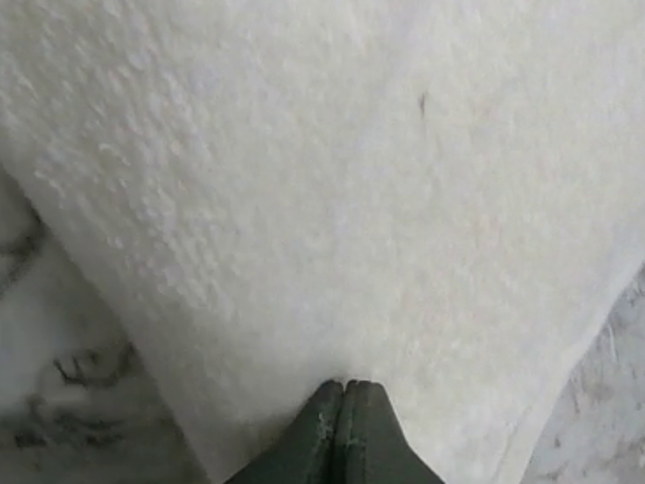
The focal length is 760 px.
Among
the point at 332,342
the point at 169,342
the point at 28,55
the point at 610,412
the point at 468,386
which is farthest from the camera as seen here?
the point at 610,412

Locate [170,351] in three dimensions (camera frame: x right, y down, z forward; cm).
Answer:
(-2.5, 1.8, 12.5)

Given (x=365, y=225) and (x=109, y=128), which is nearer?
(x=109, y=128)

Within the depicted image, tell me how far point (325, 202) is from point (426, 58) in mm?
35

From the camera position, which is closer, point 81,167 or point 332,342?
point 81,167

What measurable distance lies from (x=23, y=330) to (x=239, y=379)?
1.40 inches

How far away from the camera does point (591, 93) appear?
0.184 metres

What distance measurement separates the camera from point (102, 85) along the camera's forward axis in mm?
109

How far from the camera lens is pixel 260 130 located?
12.6cm

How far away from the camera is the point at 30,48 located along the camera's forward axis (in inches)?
4.05

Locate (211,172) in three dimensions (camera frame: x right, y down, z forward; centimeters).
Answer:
(-1.7, -1.1, 12.1)

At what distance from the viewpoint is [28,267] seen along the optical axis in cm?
11.3

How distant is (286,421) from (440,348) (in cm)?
4.3

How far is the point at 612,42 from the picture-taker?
0.185 m

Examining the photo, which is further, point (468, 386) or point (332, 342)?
point (468, 386)

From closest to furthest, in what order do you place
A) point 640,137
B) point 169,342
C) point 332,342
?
point 169,342
point 332,342
point 640,137

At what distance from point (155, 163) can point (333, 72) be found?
37 mm

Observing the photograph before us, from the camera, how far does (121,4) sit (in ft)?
0.353

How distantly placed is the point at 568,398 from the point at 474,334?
0.212 ft

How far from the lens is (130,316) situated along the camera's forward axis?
0.398ft

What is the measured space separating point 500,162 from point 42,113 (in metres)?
0.098

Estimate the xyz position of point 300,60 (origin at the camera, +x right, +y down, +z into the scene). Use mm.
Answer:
(-3, -30, 128)

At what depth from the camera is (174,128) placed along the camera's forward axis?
116 millimetres
